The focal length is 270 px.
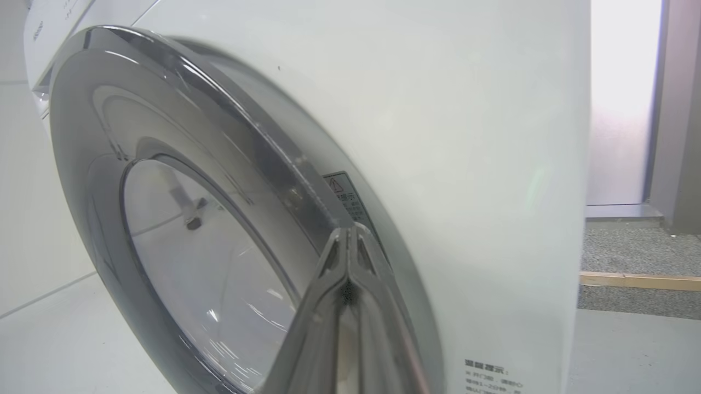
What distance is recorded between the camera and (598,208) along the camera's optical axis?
0.772 meters

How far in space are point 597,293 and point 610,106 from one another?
0.493 metres

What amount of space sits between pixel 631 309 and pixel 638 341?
0.079m

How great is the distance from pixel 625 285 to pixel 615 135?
410 mm

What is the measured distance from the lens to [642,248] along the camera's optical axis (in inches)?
24.53

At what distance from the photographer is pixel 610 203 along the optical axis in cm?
77.8

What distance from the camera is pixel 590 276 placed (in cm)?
60.0

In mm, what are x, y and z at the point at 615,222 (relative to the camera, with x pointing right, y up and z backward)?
(746, -80, -726)

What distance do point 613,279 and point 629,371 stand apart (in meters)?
0.188

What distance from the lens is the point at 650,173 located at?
70.8 centimetres

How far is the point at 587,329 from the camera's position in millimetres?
583

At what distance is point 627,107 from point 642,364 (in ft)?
2.035

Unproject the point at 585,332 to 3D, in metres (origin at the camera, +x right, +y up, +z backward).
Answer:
(0.530, -0.311, -0.578)

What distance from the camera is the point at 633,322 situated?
1.856 feet

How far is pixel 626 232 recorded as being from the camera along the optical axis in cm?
68.3

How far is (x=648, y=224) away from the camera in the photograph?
0.686 m

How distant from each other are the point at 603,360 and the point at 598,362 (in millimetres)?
12

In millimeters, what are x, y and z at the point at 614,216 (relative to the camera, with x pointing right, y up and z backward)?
(752, -66, -735)
